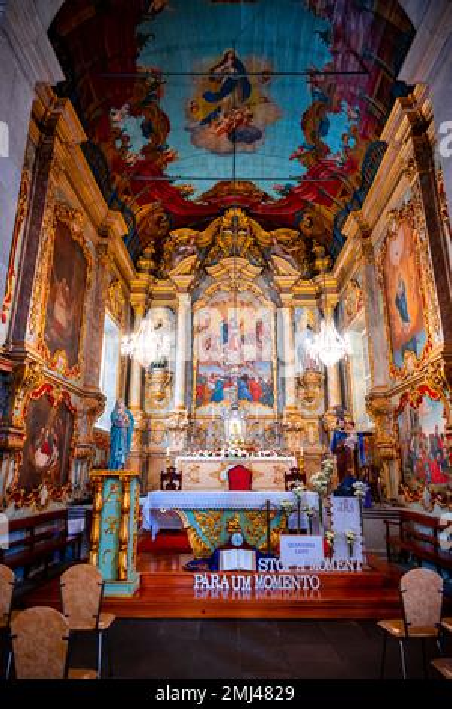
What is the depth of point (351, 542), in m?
5.557
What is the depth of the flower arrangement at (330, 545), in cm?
561.3
